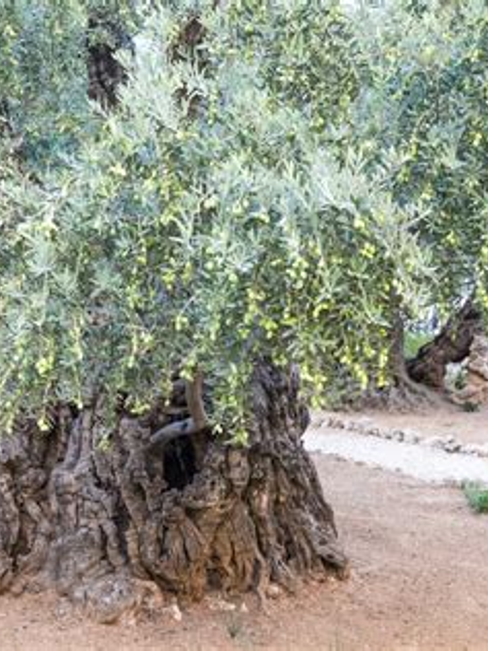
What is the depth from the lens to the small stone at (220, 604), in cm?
502.0
